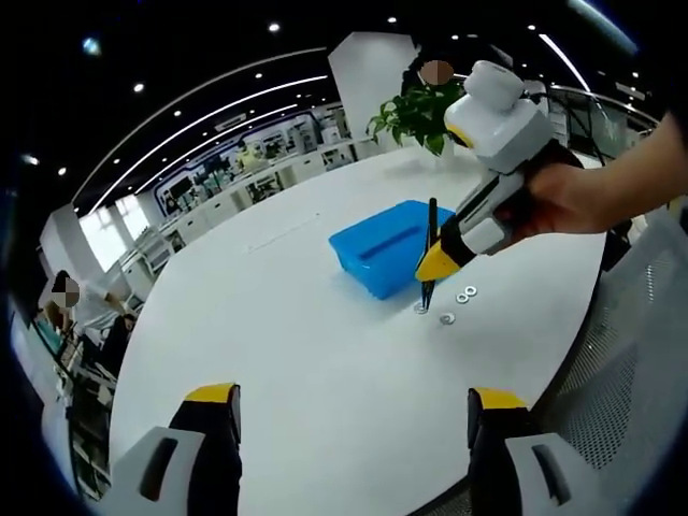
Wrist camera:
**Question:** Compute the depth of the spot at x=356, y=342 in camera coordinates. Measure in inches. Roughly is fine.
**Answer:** Maybe 10 in.

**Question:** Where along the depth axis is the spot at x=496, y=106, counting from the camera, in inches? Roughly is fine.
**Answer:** 4 in.

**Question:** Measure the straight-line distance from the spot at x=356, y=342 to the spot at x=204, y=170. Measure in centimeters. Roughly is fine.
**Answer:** 544 cm

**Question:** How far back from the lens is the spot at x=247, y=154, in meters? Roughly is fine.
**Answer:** Somewhere near 4.04 m.

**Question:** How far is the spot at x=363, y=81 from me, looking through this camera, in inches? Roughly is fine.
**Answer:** The camera is 85 in from the spot at x=363, y=81.

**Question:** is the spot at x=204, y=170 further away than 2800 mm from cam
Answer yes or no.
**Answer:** Yes

